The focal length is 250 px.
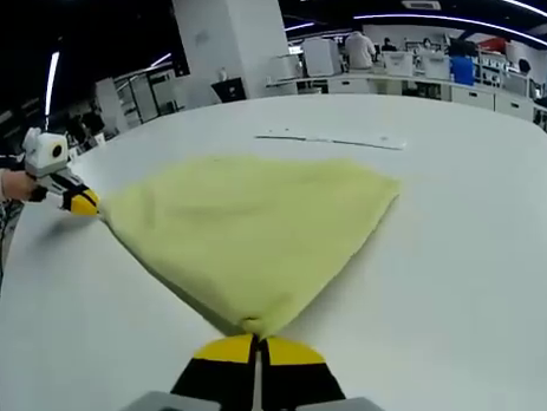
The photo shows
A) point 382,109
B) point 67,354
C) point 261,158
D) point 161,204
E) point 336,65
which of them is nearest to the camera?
point 67,354

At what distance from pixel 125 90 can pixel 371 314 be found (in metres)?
6.695

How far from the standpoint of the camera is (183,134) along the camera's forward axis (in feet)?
2.391

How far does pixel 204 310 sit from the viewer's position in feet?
0.490

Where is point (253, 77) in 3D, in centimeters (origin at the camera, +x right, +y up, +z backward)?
(-21.1, 151.1, -264.4)

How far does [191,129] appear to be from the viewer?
77.6 cm

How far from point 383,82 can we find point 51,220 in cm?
279.4

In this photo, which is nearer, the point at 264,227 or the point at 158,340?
the point at 158,340

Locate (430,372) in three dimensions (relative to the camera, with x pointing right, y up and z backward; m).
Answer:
(0.084, -0.084, -0.088)

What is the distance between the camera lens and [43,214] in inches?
16.59

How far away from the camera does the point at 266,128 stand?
22.21 inches

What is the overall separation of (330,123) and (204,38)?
9.745ft

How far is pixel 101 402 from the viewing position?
8.7cm

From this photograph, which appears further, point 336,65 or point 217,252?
point 336,65

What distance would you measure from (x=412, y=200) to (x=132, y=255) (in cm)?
28.6

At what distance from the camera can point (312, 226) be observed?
0.189 meters

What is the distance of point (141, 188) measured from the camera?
342mm

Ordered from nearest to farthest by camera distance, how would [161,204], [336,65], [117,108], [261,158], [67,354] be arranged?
[67,354] < [161,204] < [261,158] < [336,65] < [117,108]

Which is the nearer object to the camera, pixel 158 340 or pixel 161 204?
pixel 158 340

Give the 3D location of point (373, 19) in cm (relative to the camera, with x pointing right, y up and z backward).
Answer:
(268.9, 482.2, -471.4)

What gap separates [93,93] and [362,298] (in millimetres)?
6542

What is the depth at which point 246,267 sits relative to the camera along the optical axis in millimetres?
159

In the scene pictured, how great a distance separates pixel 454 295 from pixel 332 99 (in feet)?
2.667
